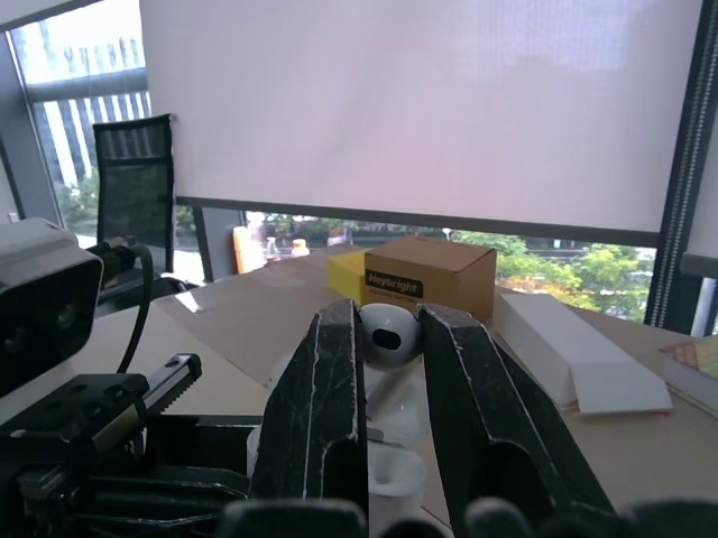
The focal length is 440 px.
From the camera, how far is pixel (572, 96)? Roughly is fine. 69 cm
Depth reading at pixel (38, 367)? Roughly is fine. 13 cm
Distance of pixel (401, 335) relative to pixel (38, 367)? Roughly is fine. 11 cm
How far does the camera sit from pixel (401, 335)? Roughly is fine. 10 cm
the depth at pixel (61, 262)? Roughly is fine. 13 cm
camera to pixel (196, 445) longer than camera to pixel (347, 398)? yes
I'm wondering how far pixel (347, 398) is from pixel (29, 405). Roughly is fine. 13 cm
